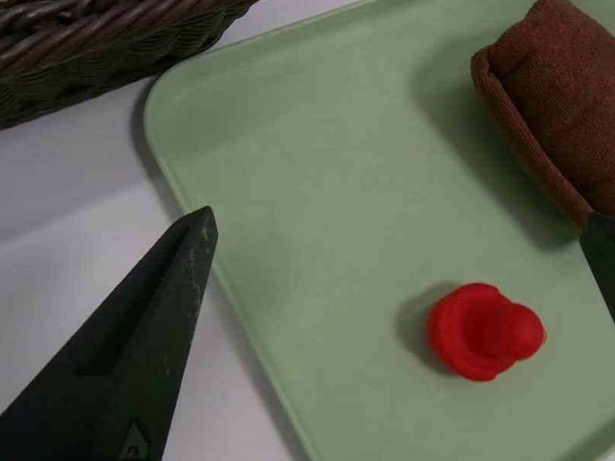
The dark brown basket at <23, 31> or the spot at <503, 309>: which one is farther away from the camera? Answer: the spot at <503, 309>
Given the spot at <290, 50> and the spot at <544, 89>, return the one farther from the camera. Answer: the spot at <290, 50>
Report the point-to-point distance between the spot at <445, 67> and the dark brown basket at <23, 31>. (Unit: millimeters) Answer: 209 millimeters
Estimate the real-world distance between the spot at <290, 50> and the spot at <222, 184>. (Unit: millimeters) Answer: 84 millimeters
